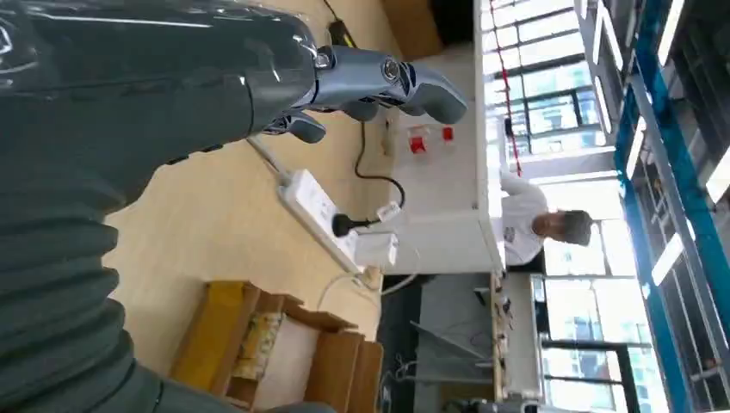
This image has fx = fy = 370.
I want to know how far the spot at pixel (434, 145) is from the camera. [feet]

Its depth is about 2.6 ft.

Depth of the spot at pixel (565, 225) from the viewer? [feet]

Its depth is about 5.9 ft.

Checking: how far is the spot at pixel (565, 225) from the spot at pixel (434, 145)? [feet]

approx 4.3 ft

